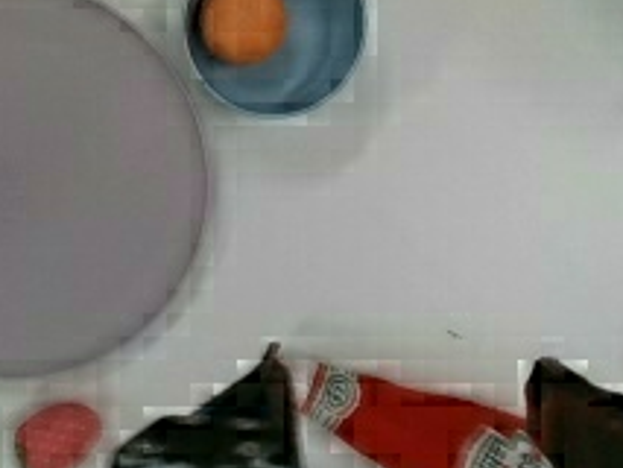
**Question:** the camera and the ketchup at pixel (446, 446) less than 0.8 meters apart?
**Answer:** Yes

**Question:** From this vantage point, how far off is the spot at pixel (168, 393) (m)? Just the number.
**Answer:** 0.567

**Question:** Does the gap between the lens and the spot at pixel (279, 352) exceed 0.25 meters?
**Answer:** Yes

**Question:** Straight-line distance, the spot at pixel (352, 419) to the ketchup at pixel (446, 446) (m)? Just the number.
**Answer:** 0.060

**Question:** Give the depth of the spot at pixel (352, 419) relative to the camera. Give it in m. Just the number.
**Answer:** 0.578

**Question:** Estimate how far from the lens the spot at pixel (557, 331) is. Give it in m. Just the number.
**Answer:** 0.600

